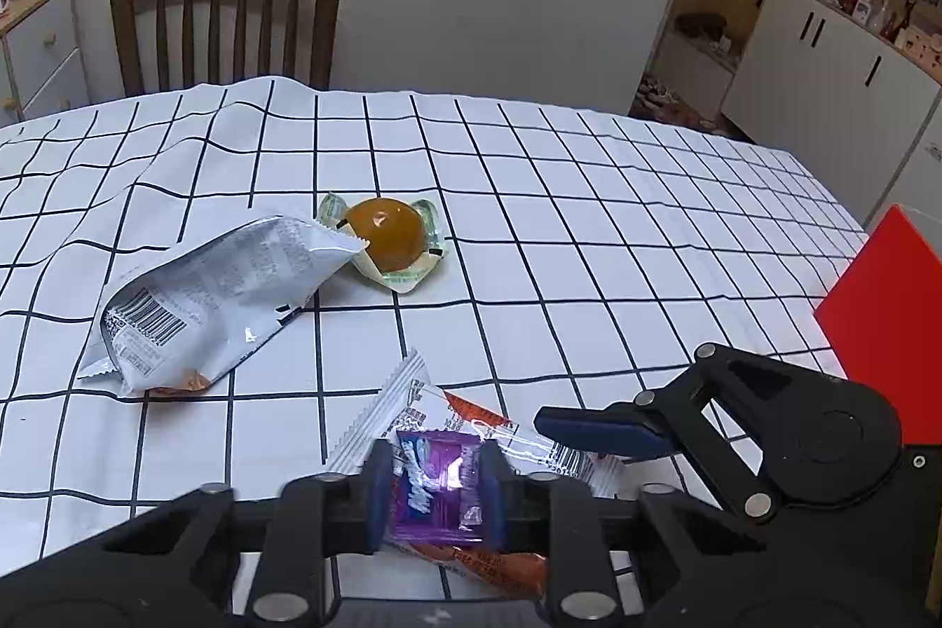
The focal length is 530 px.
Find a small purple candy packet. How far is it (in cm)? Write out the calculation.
Location: (434, 507)
Endpoints: (435, 431), (435, 544)
Size in pixels = 544 - 431 = 113 px
Physical size ≈ 2.9 cm
Distance = focal length · physical size / size in pixels = 530 · 2.9 / 113 = 13.6 cm
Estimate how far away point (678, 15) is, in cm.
235.1
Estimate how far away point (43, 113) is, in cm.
63.0
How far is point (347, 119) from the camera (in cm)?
36.3
